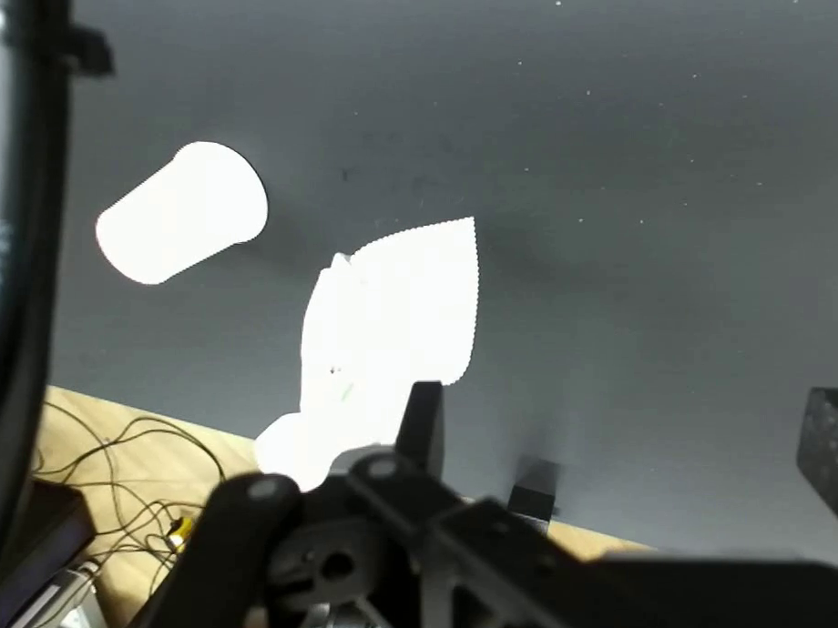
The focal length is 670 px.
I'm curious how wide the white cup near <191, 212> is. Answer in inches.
Around 3.0 inches across.
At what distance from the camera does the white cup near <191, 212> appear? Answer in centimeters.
It's about 50.7 centimeters away.
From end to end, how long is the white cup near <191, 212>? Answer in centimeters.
I'd say 13.1 centimeters.
